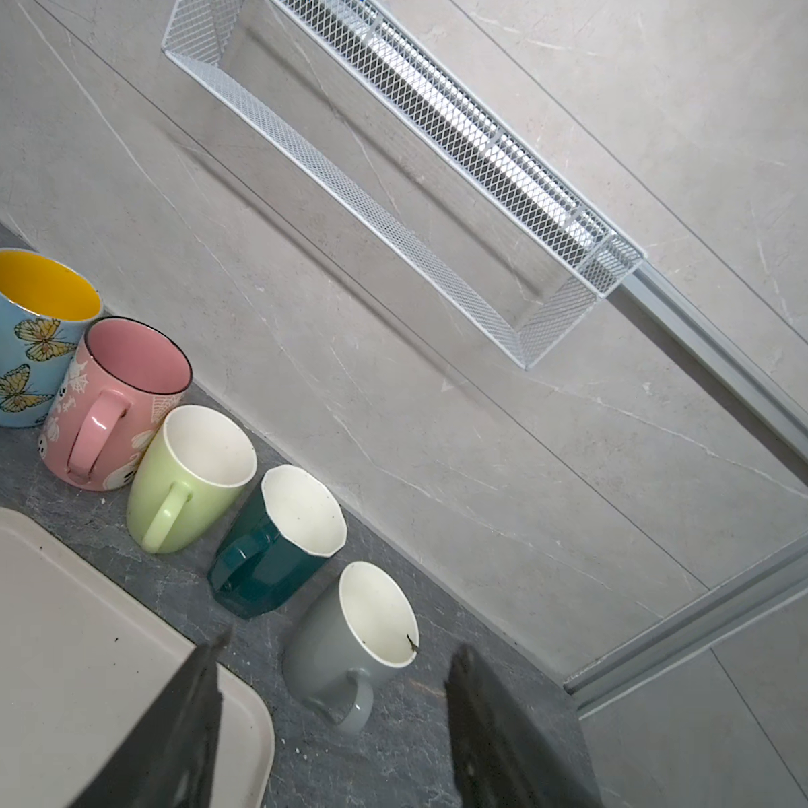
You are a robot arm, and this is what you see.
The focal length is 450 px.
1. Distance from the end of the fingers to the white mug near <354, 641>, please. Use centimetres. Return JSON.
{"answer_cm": 25.6}
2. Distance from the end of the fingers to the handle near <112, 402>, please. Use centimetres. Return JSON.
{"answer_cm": 27.8}
